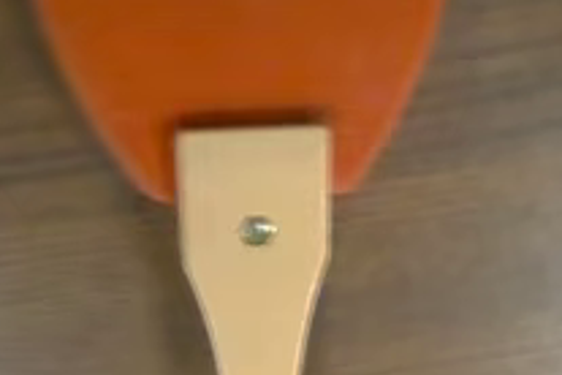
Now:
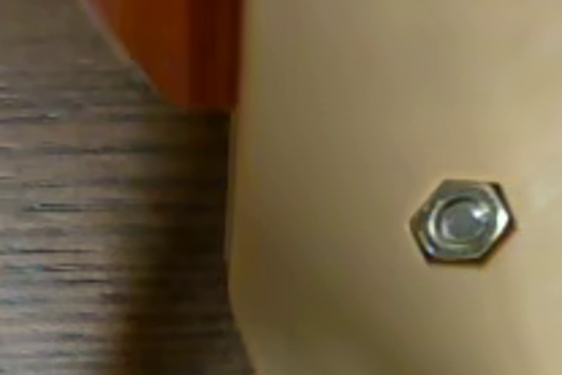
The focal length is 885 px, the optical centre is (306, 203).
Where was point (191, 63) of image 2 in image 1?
[141, 192]
